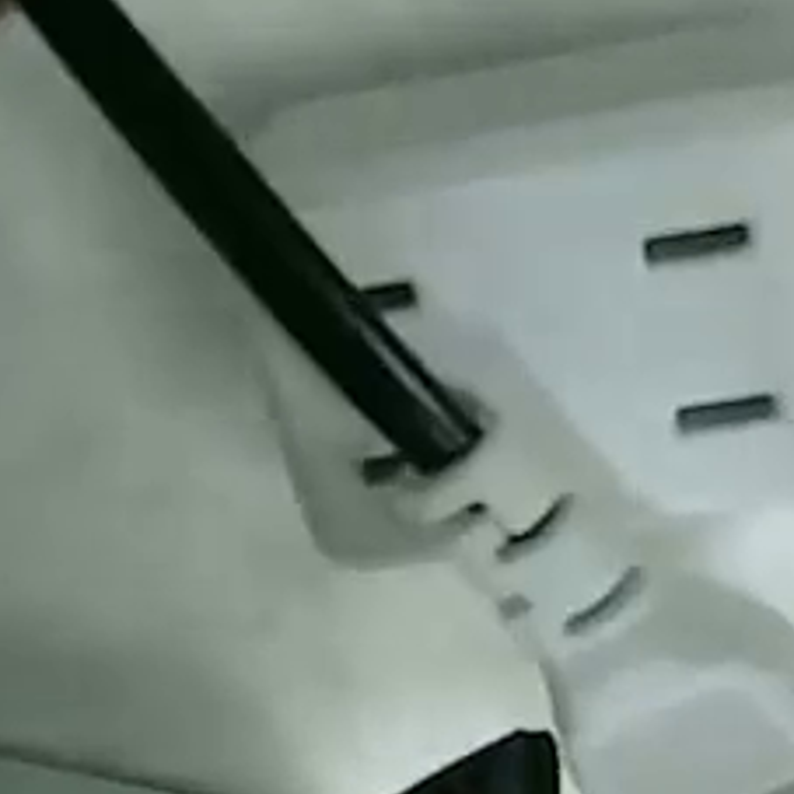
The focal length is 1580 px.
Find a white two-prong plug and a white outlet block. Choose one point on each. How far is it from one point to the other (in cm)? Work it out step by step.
White two-prong plug: pixel (725, 743), depth ≈ 12.5 cm
White outlet block: pixel (694, 253), depth ≈ 11.1 cm
Difference across the image ≈ 3.6 cm
Depth difference = 12.5 − 11.1 = 1.4 cm
Straight-line distance = √(difference across the image² + depth difference²) = √(3.6² + 1.4²) = 3.9 cm
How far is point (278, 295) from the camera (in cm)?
10.9
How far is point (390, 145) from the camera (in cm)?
11.2
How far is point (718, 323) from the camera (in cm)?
11.3
